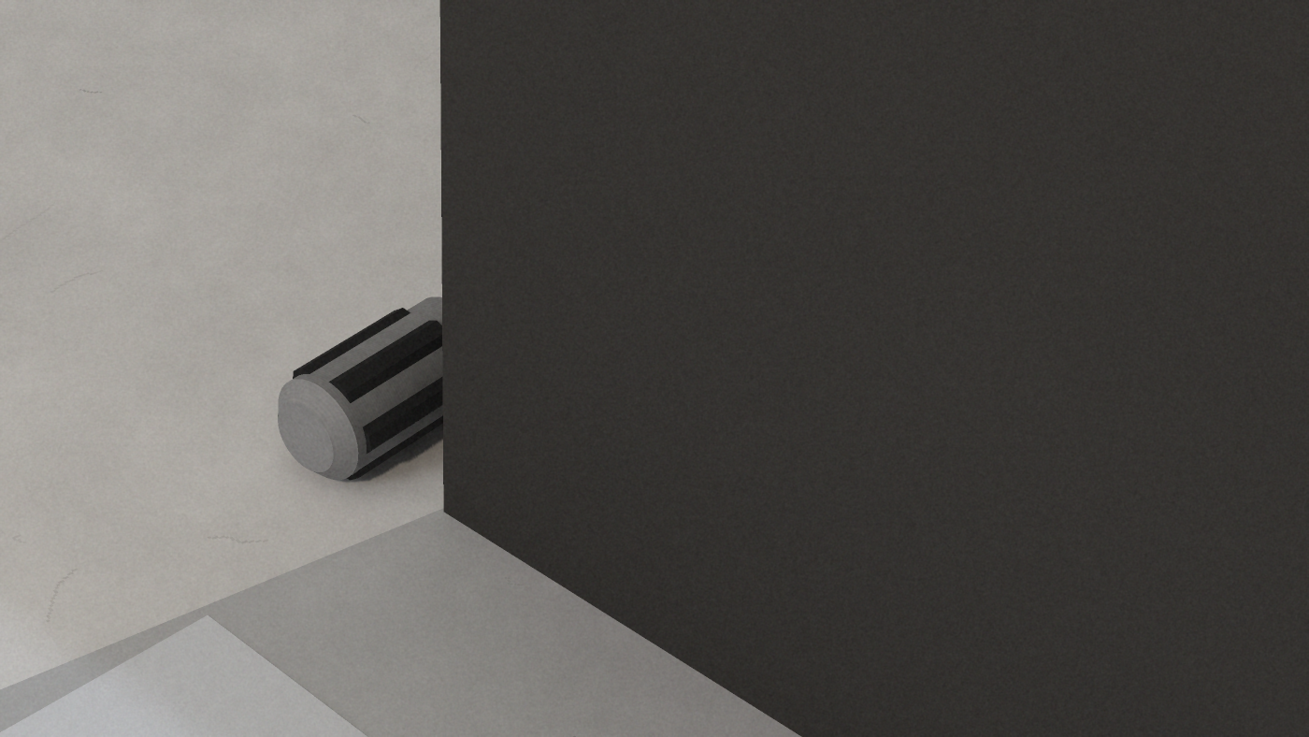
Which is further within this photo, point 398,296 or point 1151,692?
point 398,296

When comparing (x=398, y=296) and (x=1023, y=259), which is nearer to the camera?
(x=1023, y=259)

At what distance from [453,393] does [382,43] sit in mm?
173

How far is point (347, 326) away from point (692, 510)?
0.118 m

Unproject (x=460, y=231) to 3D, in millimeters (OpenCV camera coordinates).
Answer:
(-31, -22, 449)

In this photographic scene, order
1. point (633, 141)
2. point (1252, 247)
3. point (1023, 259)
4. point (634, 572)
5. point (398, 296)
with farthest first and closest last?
point (398, 296) > point (634, 572) > point (633, 141) > point (1023, 259) > point (1252, 247)

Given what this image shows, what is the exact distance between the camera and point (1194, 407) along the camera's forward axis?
359 millimetres

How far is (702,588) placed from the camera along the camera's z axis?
445 mm

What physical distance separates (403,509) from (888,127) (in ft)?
0.485

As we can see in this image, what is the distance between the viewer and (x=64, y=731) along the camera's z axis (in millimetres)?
438

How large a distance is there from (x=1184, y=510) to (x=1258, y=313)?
3.4 cm

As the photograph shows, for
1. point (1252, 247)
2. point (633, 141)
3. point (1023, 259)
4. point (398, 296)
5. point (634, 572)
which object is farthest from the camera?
point (398, 296)

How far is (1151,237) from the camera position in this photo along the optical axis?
1.155 feet

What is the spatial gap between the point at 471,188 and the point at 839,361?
0.074 meters

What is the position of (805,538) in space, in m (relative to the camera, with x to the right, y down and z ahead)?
(0.023, 0.025, 0.423)

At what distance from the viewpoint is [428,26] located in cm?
62.9

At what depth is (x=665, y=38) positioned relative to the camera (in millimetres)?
398

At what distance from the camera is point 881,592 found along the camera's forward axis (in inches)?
16.37

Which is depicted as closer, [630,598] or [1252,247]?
[1252,247]

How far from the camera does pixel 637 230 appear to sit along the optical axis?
41.9cm

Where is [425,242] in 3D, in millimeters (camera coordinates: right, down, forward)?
(-45, -25, 558)

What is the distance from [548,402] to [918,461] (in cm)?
7.6

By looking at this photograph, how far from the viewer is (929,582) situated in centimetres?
40.8
